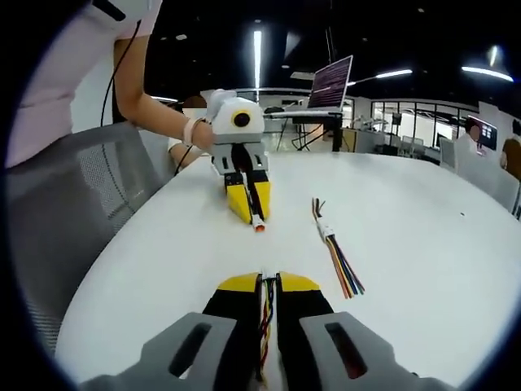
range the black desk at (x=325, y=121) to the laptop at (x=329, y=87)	0.190 metres
